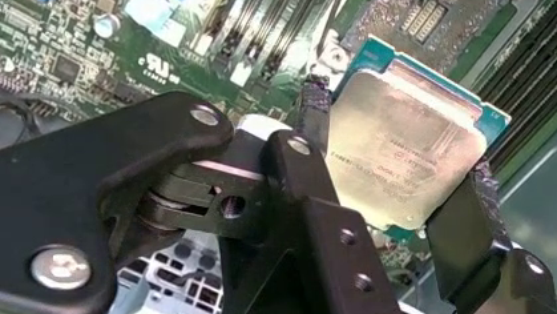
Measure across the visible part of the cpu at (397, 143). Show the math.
Actual size ≈ 4.2 cm
Edge pixels: (332, 103), (459, 181)
Size in pixels = √((459 - 332)² + (181 - 103)²) = 149 px
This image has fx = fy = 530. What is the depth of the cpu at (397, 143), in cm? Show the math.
Depth = focal length · actual size / size in pixels = 530 · 4.2 / 149 = 14.9 cm
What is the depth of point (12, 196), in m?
0.07
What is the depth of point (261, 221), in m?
0.11
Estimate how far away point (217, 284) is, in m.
0.33
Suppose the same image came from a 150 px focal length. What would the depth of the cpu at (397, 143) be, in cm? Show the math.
Depth = focal length · actual size / size in pixels = 150 · 4.2 / 149 = 4.2 cm
